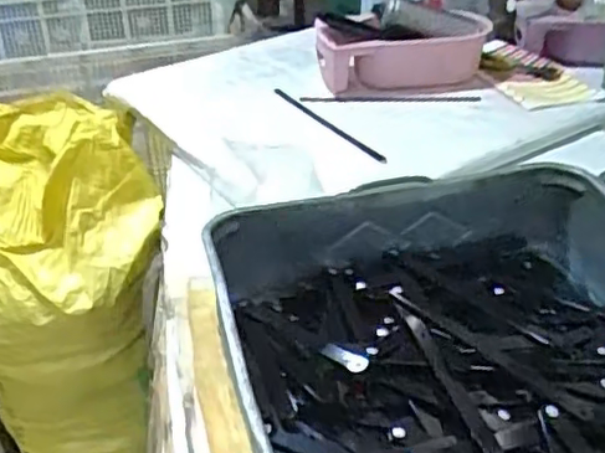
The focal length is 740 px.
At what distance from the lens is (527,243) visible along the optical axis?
80.1 cm

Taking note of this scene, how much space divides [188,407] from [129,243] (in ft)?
1.759

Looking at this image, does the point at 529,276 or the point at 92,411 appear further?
the point at 92,411

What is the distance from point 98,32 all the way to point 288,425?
2304 millimetres

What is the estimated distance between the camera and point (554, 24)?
1.365 m

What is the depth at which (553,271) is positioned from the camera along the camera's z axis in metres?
0.804

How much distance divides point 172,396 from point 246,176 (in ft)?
2.345

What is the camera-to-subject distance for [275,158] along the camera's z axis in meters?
1.389

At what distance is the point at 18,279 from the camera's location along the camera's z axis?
1.141 meters

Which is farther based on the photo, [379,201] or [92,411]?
[92,411]

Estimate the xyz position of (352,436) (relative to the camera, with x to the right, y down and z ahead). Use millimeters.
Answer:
(40, 167, 584)

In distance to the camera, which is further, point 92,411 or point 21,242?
point 92,411

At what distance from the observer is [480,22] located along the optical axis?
1.299 meters

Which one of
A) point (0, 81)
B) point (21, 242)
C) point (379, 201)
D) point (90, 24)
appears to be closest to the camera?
point (379, 201)

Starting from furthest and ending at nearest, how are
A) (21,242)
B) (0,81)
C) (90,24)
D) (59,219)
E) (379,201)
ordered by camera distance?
(90,24)
(0,81)
(59,219)
(21,242)
(379,201)

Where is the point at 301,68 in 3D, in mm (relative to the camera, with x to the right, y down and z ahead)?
(-3, -283, 1338)

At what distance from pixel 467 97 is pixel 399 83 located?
0.132 metres

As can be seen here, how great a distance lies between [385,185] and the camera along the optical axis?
74.4 centimetres

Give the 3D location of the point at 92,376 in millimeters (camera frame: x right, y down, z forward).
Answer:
(-358, 256, 1227)

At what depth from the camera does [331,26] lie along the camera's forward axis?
1.262 meters

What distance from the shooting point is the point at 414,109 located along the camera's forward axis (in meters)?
1.239

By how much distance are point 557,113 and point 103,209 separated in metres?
0.756

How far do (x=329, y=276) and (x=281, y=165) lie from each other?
0.657 metres
